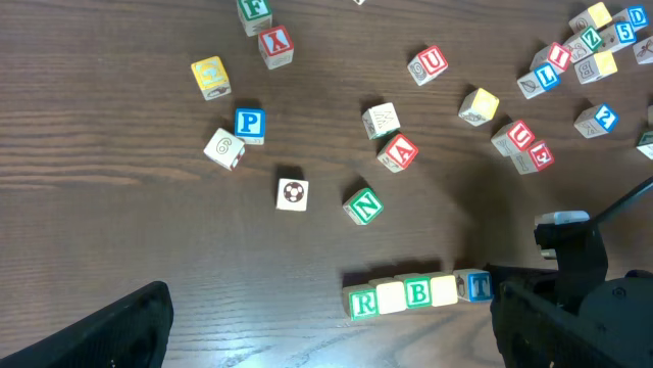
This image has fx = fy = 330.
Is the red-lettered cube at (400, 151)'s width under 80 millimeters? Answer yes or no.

yes

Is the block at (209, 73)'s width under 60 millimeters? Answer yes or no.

yes

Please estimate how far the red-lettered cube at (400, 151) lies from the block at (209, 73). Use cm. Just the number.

21.8

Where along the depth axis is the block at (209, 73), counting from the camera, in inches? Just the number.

13.4

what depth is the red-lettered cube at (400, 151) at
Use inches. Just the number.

14.5

